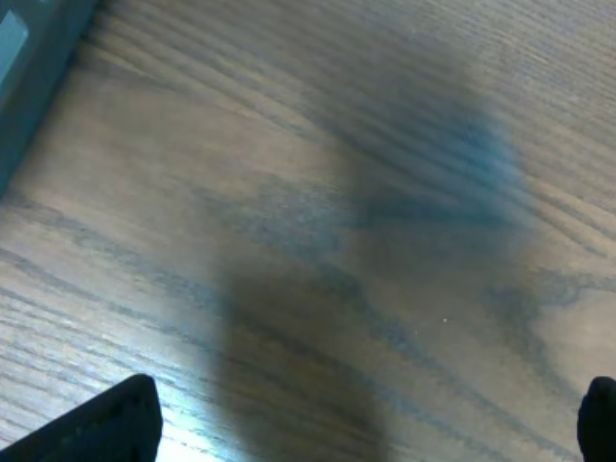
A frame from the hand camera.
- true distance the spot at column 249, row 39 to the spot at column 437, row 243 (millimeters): 113
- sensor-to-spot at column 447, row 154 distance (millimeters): 204
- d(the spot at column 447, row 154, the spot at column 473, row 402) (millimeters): 98
